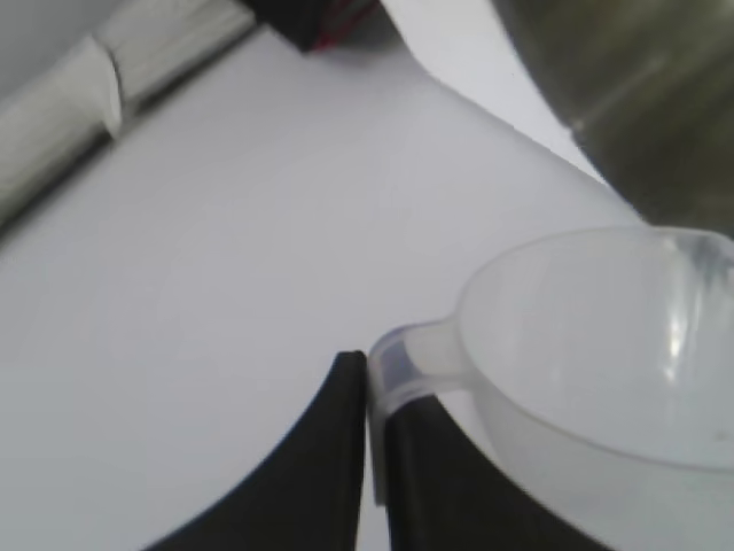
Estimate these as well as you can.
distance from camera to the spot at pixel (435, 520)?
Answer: 66 mm
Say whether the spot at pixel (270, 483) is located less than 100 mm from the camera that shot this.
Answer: Yes
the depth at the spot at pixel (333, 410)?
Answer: 94 mm
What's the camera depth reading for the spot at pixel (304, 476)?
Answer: 76 mm
